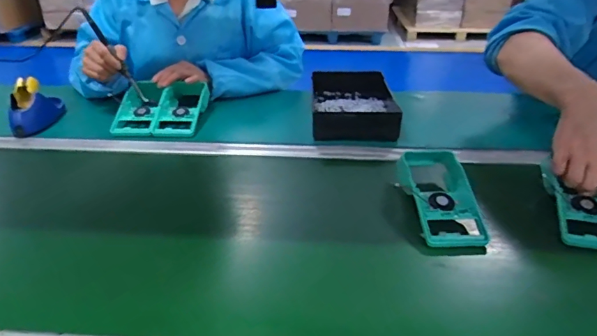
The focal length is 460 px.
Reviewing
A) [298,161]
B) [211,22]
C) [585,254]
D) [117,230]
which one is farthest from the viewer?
[211,22]

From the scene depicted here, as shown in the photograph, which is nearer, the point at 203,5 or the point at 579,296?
the point at 579,296

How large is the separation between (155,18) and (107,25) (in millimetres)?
127

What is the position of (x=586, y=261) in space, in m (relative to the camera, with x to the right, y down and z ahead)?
(0.359, 0.117, 0.583)

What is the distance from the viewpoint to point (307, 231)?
82.9cm

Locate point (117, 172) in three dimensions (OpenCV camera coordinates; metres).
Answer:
(-0.347, 0.009, 0.864)

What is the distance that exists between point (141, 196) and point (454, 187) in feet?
1.864

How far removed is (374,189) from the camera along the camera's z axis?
74.9 cm

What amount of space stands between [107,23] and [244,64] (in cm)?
34.5

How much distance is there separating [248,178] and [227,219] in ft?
0.316

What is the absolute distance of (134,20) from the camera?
41.21 inches

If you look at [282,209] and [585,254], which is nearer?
[585,254]

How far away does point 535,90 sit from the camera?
2.365ft

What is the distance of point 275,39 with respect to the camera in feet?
3.645

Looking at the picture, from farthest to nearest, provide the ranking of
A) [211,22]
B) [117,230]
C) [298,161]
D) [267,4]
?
[211,22], [117,230], [298,161], [267,4]

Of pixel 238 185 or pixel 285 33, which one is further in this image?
pixel 285 33

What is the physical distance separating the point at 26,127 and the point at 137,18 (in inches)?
14.40

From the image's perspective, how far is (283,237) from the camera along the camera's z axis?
0.845 m

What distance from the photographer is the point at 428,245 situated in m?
0.589

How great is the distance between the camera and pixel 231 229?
0.870 m

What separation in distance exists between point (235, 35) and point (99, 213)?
1.634 feet

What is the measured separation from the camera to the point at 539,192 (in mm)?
713

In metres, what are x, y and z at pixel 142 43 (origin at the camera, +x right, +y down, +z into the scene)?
(-0.364, -0.290, 1.057)
